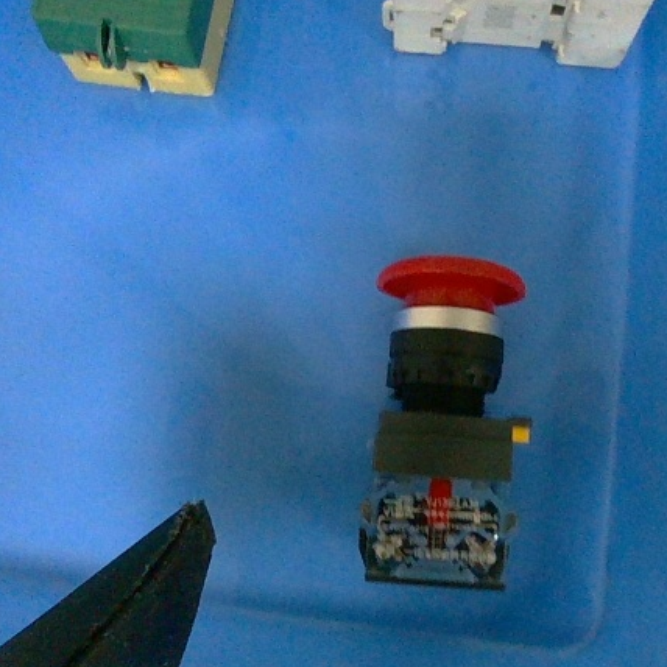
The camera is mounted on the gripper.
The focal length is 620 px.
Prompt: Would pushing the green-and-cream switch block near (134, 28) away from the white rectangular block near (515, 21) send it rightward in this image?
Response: no

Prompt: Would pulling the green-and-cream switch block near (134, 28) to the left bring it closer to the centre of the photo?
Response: no

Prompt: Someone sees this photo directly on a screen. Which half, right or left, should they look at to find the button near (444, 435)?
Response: right

